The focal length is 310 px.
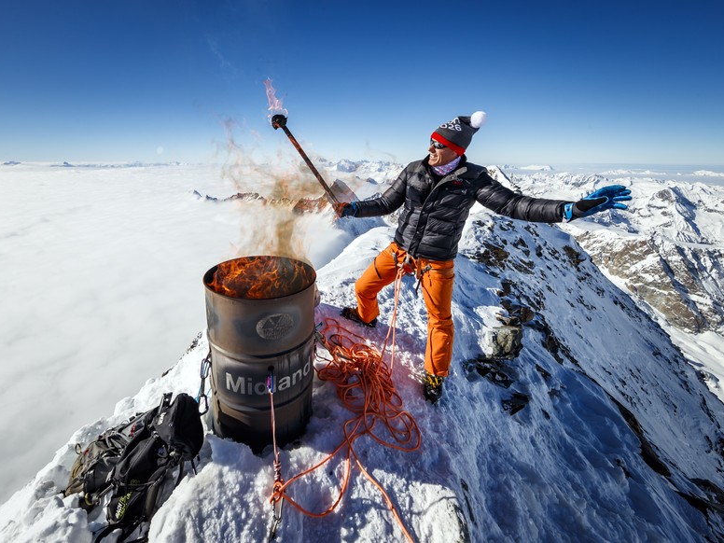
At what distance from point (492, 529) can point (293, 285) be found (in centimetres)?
342

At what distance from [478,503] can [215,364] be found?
327 centimetres

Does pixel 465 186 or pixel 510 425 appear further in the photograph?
pixel 510 425

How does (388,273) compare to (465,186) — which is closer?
(465,186)

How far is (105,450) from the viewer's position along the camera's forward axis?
313cm

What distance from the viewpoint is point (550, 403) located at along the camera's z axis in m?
6.00

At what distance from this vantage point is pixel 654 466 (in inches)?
229

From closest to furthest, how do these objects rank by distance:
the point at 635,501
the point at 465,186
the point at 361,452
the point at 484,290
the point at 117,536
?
the point at 117,536 → the point at 361,452 → the point at 465,186 → the point at 635,501 → the point at 484,290

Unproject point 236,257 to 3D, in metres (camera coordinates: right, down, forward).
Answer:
(-1.49, -0.17, 3.67)

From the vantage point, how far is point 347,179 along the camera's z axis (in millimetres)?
6126

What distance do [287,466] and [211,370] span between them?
122 centimetres

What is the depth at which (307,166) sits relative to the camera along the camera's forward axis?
4647mm

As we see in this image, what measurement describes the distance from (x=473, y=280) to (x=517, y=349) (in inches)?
153

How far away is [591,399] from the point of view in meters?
6.47

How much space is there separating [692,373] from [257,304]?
33.2 m

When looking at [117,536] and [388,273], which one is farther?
[388,273]

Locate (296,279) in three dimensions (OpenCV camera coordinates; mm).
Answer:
(-735, 86, 3458)

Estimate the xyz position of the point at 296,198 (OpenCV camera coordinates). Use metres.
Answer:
(-1.06, -1.17, 4.97)

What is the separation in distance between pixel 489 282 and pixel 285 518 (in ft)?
30.8

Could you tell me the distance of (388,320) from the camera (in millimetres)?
5758

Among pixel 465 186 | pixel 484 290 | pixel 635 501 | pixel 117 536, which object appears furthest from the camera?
pixel 484 290

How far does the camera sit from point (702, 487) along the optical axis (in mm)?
6969

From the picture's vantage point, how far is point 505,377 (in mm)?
5714
